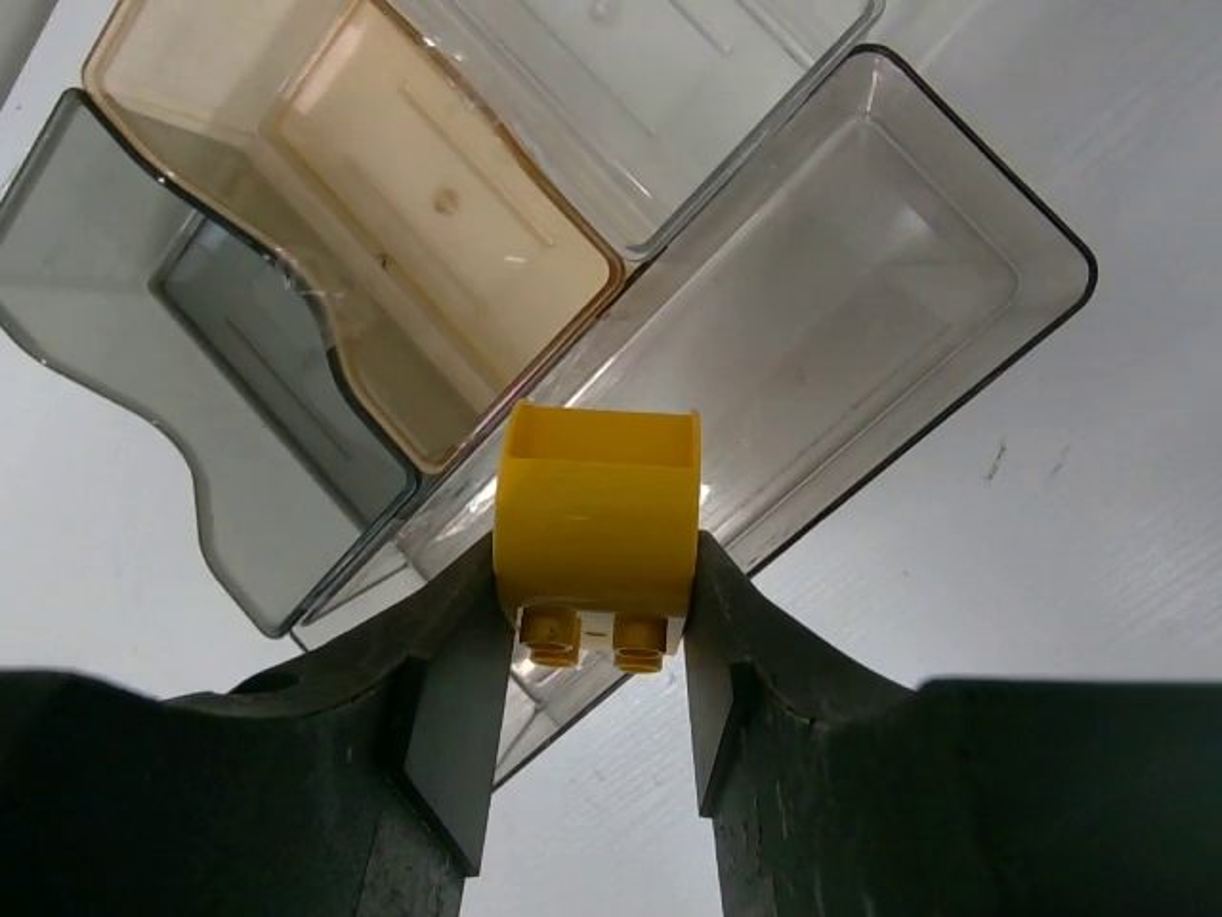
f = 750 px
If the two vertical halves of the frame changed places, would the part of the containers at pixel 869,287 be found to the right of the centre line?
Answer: no
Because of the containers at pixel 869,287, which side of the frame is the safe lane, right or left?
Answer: left
